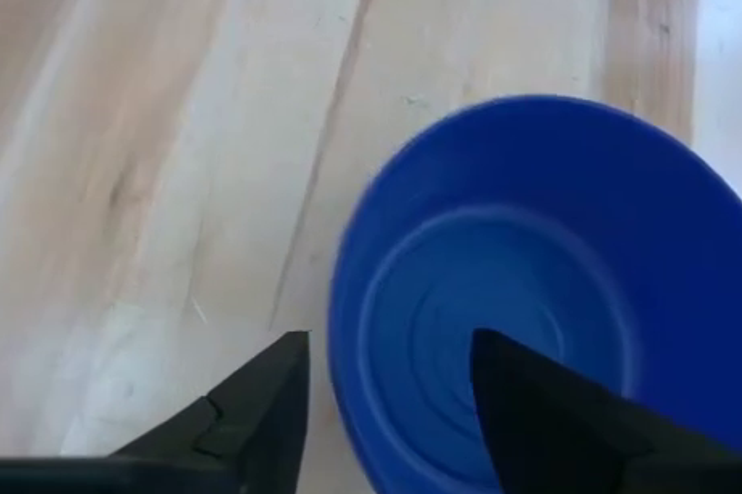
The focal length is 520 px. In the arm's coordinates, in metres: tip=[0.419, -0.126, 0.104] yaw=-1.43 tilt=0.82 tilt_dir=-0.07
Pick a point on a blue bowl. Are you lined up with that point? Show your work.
Blue bowl: pixel (549, 229)
Where the gripper would land if it went straight down: (358, 392)
Gap right in the picture ≈ 0.054 m
Gap up in the picture ≈ 0.046 m
Picture right, in the arm's axes = (cos(yaw), sin(yaw)) = (cos(-1.43), sin(-1.43)) = (0.140, -0.990)
Picture up, in the arm's axes = (-sin(yaw), cos(yaw)) = (0.990, 0.140)
Move = gap right × picture right + gap up × picture up = 0.054 × (0.140, -0.990) + 0.046 × (0.990, 0.140) = (0.053, -0.047) m
Goal = tip + move = (0.419, -0.126) + (0.053, -0.047) = (0.472, -0.173) m
Length of the move = √(0.053² + (-0.047)²) = 0.071 m
Lined up (within 0.02 m)? 0.071 ≥ 0.02, so no
